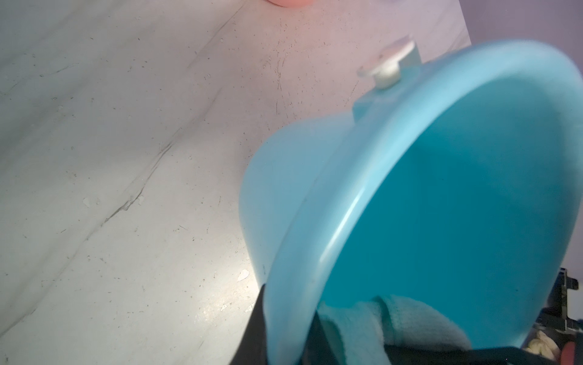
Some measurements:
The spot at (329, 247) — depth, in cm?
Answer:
5.7 cm.
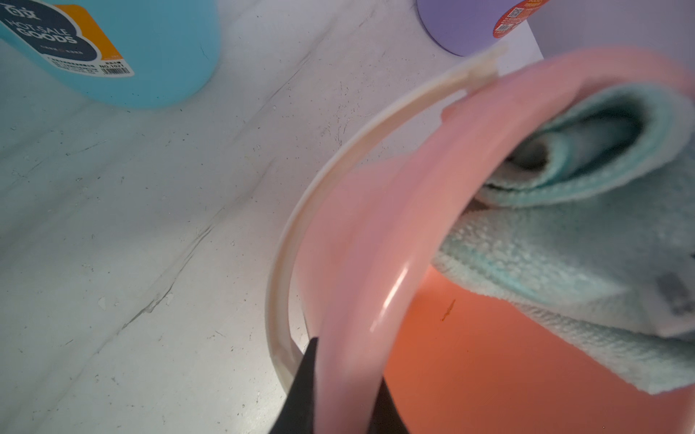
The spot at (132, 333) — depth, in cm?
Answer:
23.5 cm.
